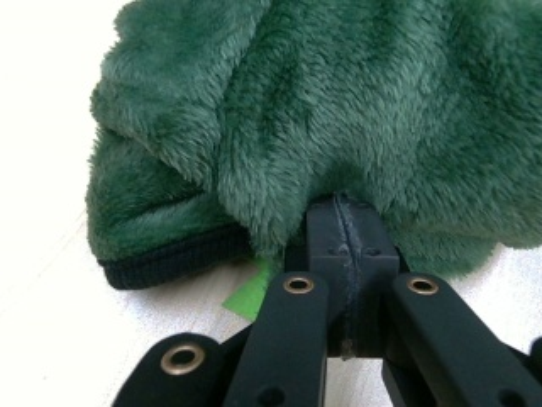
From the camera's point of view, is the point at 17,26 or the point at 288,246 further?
the point at 17,26

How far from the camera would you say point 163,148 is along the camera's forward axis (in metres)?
0.095

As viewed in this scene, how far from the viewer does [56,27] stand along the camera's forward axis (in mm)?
158

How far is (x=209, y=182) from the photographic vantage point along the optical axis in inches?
3.80

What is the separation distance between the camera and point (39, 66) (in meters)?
0.149

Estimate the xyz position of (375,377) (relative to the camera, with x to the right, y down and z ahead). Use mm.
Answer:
(28, 47, 97)

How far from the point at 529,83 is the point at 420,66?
0.025 m

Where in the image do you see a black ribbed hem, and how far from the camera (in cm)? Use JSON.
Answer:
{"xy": [165, 262], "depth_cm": 10.9}

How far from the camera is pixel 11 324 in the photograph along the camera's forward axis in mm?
111

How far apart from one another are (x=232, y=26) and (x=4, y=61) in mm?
108

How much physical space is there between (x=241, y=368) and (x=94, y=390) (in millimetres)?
73

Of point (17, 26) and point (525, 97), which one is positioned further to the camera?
point (17, 26)

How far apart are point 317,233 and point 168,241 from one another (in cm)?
4.8

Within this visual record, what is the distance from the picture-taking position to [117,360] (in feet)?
0.350

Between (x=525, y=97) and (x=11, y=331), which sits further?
(x=11, y=331)

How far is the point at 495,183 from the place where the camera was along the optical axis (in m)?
0.089

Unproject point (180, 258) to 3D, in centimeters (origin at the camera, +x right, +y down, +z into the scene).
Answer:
(-2.6, 1.6, 11.0)

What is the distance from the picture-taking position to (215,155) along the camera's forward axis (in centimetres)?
9.8
